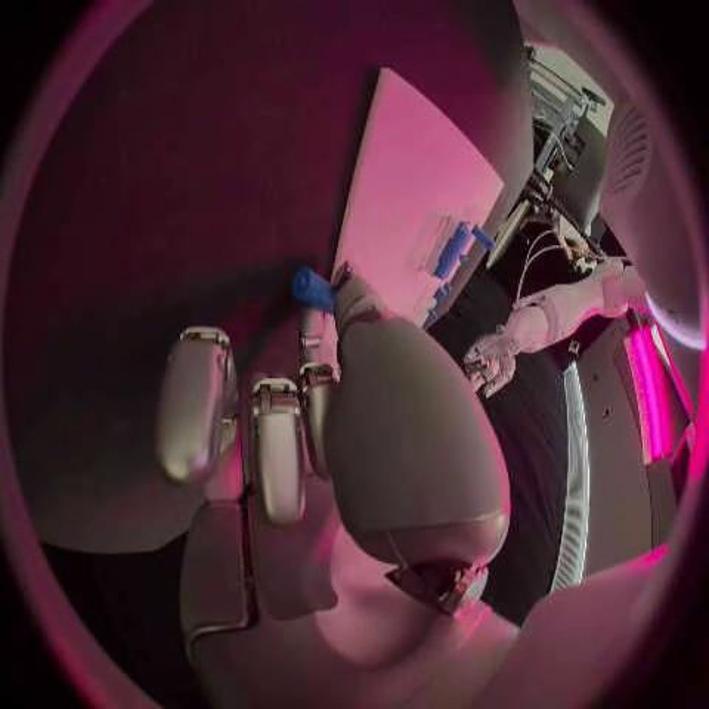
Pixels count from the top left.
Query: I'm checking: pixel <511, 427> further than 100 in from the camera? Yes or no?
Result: no
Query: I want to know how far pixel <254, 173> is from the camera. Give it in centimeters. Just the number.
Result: 6.3
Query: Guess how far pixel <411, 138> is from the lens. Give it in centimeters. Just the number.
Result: 9.7
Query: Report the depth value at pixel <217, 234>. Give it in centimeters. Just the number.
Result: 6.9
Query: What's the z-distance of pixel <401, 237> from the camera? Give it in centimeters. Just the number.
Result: 16.4
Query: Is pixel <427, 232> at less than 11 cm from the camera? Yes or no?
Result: no
